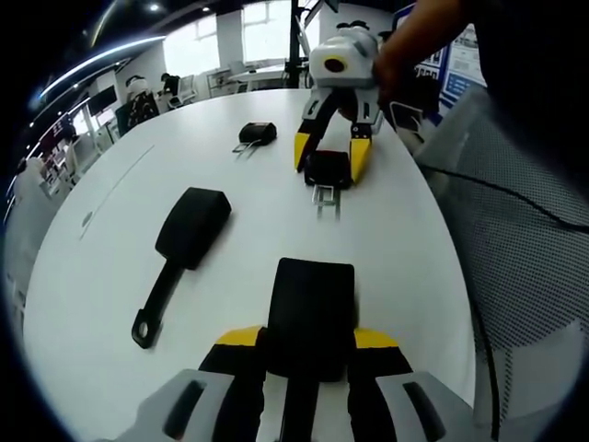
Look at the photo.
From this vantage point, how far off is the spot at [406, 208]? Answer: The spot at [406, 208] appears at a camera distance of 194 millimeters.
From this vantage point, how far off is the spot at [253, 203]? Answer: The spot at [253, 203] appears at a camera distance of 197 millimeters.
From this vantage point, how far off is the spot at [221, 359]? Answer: The spot at [221, 359] appears at a camera distance of 68 millimeters.
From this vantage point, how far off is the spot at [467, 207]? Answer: The spot at [467, 207] appears at a camera distance of 169 millimeters.
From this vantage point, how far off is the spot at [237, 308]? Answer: The spot at [237, 308] appears at a camera distance of 133 millimeters.
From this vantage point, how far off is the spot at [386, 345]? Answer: The spot at [386, 345] appears at a camera distance of 79 millimeters.
